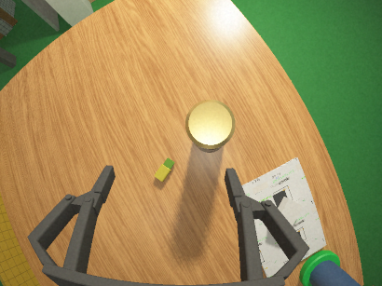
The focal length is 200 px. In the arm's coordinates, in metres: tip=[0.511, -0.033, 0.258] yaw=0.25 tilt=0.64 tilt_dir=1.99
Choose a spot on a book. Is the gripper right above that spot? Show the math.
Book: at (306, 223)
Where the gripper would land, going straight down: (190, 165)
Error right in the picture ≈ 0.212 m
Error up in the picture ≈ -0.109 m
Picture right, in the arm's axes = (cos(yaw), sin(yaw)) = (cos(0.25), sin(0.25)) = (0.969, 0.247)
Picture up, in the arm's axes = (-sin(yaw), cos(yaw)) = (-0.247, 0.969)
Move = error right × picture right + error up × picture up = 0.212 × (0.969, 0.247) + (-0.109) × (-0.247, 0.969) = (0.232, -0.053) m
Target = tip + move = (0.511, -0.033) + (0.232, -0.053) = (0.743, -0.086) m
Distance to move = √(0.232² + (-0.053)²) = 0.238 m
Lined up (within 0.02 m)? 0.238 ≥ 0.02, so no
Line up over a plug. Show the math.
Plug: at (164, 170)
Where the gripper would land, going straight down: (190, 165)
Error right in the picture ≈ -0.041 m
Error up in the picture ≈ -0.007 m
Picture right, in the arm's axes = (cos(yaw), sin(yaw)) = (cos(0.25), sin(0.25)) = (0.969, 0.247)
Picture up, in the arm's axes = (-sin(yaw), cos(yaw)) = (-0.247, 0.969)
Move = error right × picture right + error up × picture up = -0.041 × (0.969, 0.247) + (-0.007) × (-0.247, 0.969) = (-0.038, -0.017) m
Target = tip + move = (0.511, -0.033) + (-0.038, -0.017) = (0.473, -0.050) m
Distance to move = √((-0.038)² + (-0.017)²) = 0.042 m
Lined up to begin with (within 0.02 m)? 0.042 ≥ 0.02, so no
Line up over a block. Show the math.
Block: at (290, 209)
Where the gripper would land, going straight down: (190, 165)
Error right in the picture ≈ 0.165 m
Error up in the picture ≈ -0.074 m
Picture right, in the arm's axes = (cos(yaw), sin(yaw)) = (cos(0.25), sin(0.25)) = (0.969, 0.247)
Picture up, in the arm's axes = (-sin(yaw), cos(yaw)) = (-0.247, 0.969)
Move = error right × picture right + error up × picture up = 0.165 × (0.969, 0.247) + (-0.074) × (-0.247, 0.969) = (0.178, -0.031) m
Target = tip + move = (0.511, -0.033) + (0.178, -0.031) = (0.689, -0.064) m
Distance to move = √(0.178² + (-0.031)²) = 0.181 m
Lined up to begin with (within 0.02 m)? 0.181 ≥ 0.02, so no
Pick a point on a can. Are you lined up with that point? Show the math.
Can: at (210, 125)
Where the gripper would land, going straight down: (190, 165)
Error right in the picture ≈ 0.031 m
Error up in the picture ≈ 0.046 m
Picture right, in the arm's axes = (cos(yaw), sin(yaw)) = (cos(0.25), sin(0.25)) = (0.969, 0.247)
Picture up, in the arm's axes = (-sin(yaw), cos(yaw)) = (-0.247, 0.969)
Move = error right × picture right + error up × picture up = 0.031 × (0.969, 0.247) + 0.046 × (-0.247, 0.969) = (0.019, 0.052) m
Target = tip + move = (0.511, -0.033) + (0.019, 0.052) = (0.530, 0.019) m
Distance to move = √(0.019² + 0.052²) = 0.055 m
Lined up (within 0.02 m)? 0.055 ≥ 0.02, so no
